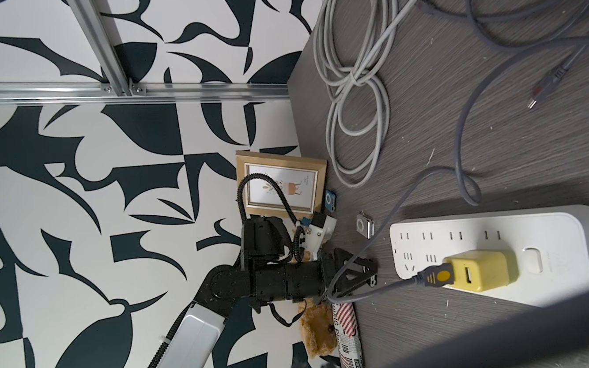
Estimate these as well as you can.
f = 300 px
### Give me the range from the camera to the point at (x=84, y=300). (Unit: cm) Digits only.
64.2

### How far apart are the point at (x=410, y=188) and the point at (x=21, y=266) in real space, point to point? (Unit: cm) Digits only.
75.8

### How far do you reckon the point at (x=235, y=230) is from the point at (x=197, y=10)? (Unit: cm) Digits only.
44.7

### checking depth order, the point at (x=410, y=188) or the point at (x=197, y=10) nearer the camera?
point at (x=410, y=188)

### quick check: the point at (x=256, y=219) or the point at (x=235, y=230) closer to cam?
point at (x=256, y=219)

